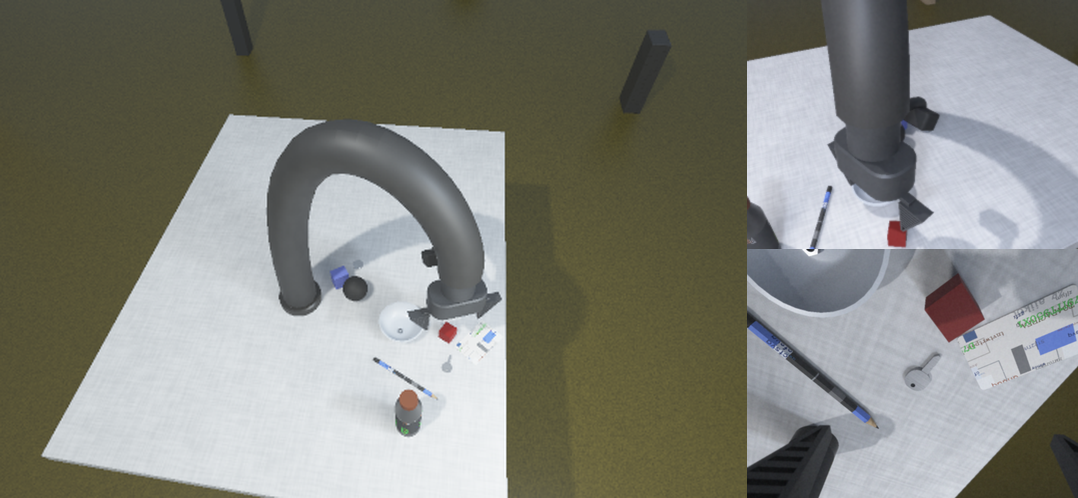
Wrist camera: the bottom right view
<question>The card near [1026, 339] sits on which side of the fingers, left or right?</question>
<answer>Right</answer>
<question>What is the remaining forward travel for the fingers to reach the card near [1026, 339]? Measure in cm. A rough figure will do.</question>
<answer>~10 cm</answer>
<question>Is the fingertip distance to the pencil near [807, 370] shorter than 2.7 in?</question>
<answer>No</answer>
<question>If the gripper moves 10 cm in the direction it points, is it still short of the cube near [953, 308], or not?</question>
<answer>No</answer>
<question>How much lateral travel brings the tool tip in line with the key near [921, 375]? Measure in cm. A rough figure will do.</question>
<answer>1 cm left</answer>
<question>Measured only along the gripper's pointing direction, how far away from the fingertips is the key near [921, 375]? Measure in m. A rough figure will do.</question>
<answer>~0.10 m</answer>
